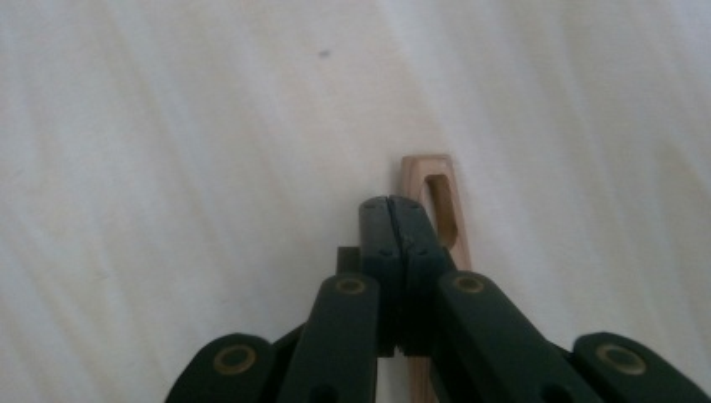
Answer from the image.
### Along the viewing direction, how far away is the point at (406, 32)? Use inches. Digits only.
5

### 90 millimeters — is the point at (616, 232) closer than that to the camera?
no

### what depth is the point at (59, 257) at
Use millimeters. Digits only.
129

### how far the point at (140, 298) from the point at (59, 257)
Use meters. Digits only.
0.03

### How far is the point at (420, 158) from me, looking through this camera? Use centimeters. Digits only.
13

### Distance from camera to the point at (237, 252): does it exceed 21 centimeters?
no

